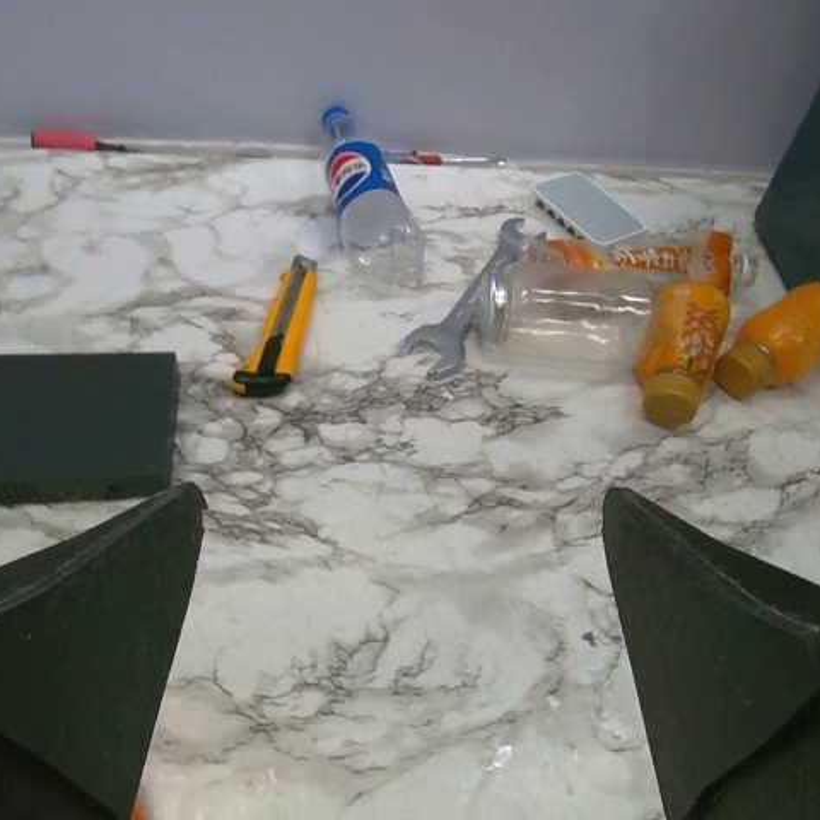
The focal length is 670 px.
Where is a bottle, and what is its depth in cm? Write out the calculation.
Pixel: (800, 332)
Endpoints: (764, 311), (806, 375)
Span in pixels = √((806 − 764)² + (375 − 311)²) = 77 px
Physical span ≈ 6.1 cm
Distance = focal length × physical span ÷ span in pixels = 670 × 6.1 ÷ 77 = 53.1 cm
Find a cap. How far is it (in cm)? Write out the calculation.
Pixel: (672, 393)
Endpoints: (658, 424), (682, 372)
Span in pixels = √((682 − 658)² + (424 − 372)²) = 57 px
Physical span ≈ 4.2 cm
Distance = focal length × physical span ÷ span in pixels = 670 × 4.2 ÷ 57 = 49.4 cm
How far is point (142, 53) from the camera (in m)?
0.593
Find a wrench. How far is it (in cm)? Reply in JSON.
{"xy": [445, 337], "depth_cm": 52.6}
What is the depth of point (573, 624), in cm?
40.3
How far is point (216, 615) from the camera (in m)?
0.374
